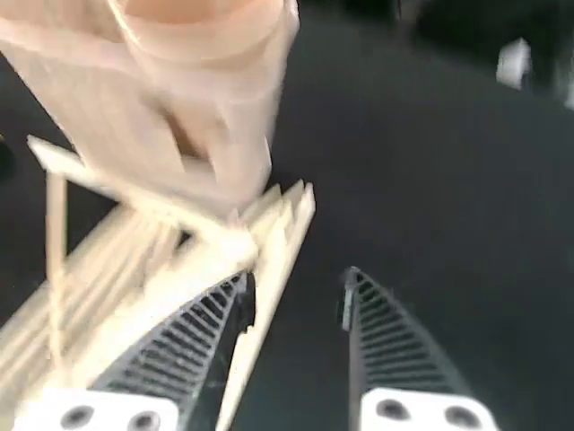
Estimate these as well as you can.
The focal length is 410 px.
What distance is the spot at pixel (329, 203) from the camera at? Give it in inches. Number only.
12.0
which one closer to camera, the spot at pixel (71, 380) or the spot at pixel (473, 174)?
spot at pixel (71, 380)
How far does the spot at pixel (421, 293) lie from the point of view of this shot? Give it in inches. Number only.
11.5
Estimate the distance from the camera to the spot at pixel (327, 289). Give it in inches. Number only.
11.3
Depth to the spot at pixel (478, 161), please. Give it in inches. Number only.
12.8
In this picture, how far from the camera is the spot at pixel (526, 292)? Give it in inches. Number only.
11.7
